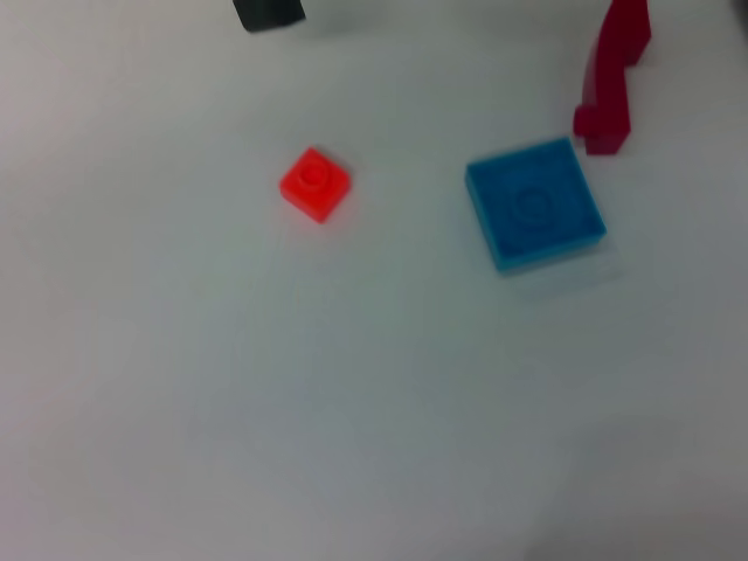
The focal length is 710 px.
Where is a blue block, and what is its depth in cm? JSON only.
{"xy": [535, 209], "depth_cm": 21.1}
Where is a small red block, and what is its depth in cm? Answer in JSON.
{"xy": [316, 184], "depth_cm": 21.5}
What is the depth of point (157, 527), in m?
0.198
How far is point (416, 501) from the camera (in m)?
0.198
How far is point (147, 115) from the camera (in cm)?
23.2
